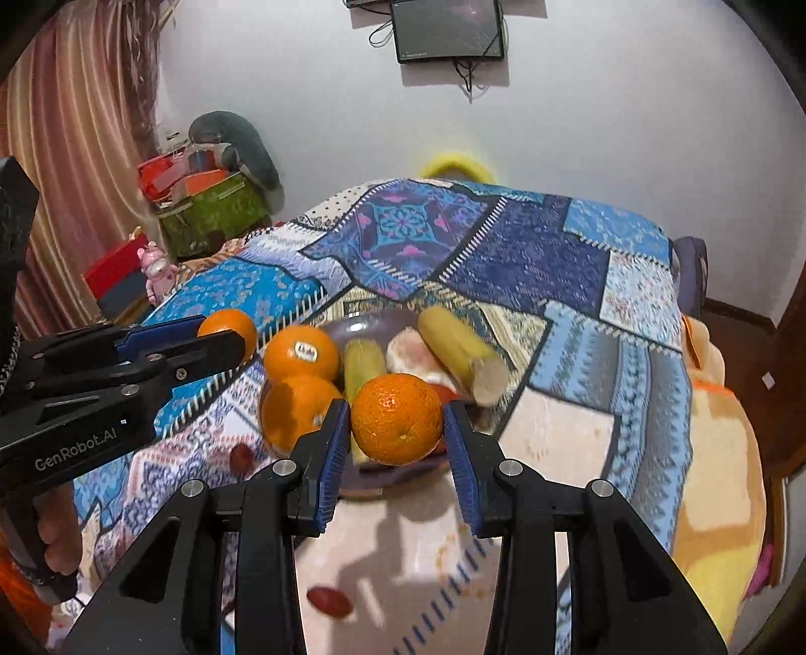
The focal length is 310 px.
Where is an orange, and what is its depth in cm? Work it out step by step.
Location: (396, 412)
Endpoints: (394, 373), (399, 465)
Apparent span = sqrt((399 - 394)^2 + (465 - 373)^2) = 92 px
Real span: about 3.6 cm
Distance from the camera = focal length * real span / apparent span = 310 * 3.6 / 92 = 12.1 cm
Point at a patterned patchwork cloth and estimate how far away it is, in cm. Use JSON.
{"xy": [566, 285], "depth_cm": 35.1}
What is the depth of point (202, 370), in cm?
11.3
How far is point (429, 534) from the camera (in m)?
0.172
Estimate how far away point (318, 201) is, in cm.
143.7
